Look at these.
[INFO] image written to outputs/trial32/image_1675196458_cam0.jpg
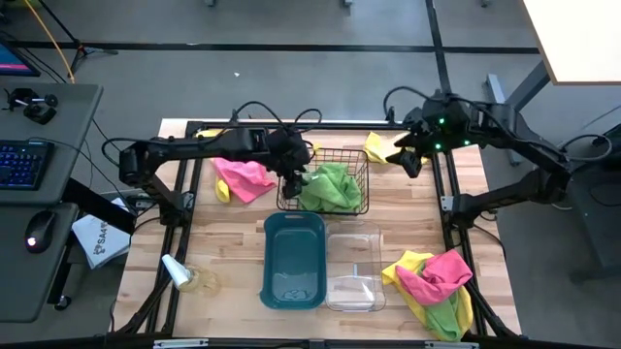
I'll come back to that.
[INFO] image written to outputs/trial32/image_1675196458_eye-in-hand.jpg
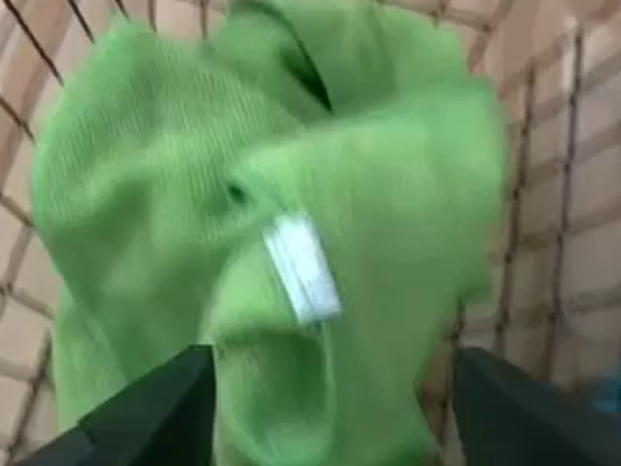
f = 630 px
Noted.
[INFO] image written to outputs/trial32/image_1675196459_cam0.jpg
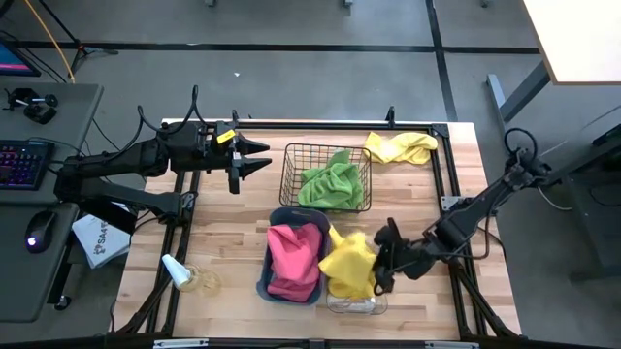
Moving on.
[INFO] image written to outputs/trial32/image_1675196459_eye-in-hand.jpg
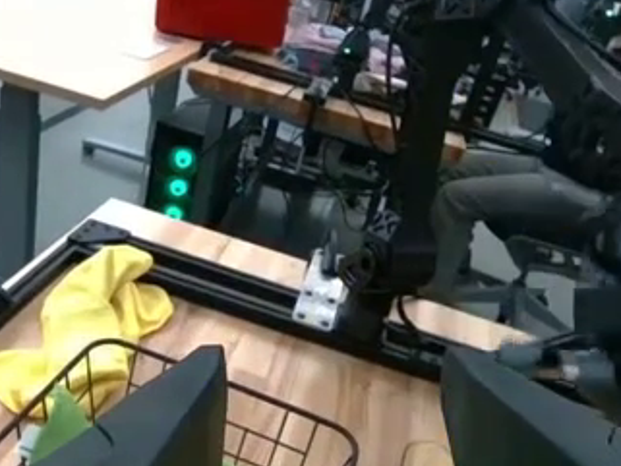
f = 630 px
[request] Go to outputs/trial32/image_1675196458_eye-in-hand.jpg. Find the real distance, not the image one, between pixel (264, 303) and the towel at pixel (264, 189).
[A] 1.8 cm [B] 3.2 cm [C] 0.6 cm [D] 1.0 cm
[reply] B
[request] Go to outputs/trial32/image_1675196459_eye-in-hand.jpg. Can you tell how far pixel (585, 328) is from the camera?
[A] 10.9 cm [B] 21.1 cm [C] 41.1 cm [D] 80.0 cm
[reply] C
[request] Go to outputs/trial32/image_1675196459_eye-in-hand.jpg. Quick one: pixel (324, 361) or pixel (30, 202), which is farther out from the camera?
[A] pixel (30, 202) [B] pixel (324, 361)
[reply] A
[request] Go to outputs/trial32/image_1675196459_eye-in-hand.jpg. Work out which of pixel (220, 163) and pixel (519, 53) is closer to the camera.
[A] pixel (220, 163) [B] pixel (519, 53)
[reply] B
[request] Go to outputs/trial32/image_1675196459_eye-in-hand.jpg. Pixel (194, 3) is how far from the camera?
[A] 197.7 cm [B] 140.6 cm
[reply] A
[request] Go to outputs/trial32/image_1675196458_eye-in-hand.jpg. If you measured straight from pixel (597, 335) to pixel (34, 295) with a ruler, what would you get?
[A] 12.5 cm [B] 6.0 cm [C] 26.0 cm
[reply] C
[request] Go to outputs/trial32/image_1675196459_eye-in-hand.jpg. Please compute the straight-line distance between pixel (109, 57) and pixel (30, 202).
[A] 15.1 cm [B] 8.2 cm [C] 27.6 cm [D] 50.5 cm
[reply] D
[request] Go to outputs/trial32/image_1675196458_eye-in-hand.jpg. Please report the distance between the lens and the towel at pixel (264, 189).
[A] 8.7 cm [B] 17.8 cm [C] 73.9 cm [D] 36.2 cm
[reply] B
